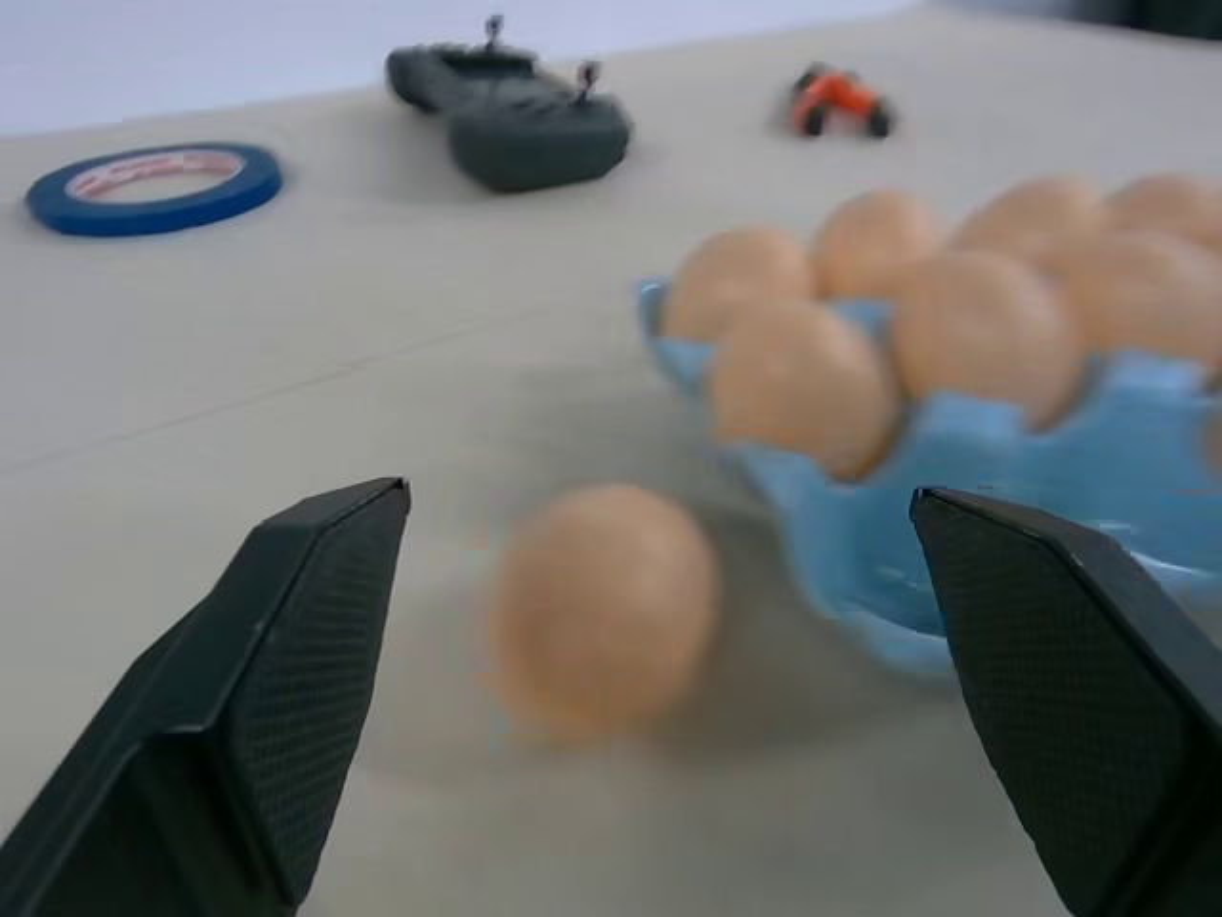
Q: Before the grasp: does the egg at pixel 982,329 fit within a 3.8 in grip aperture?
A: Yes
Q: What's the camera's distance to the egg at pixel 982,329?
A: 6.0 in
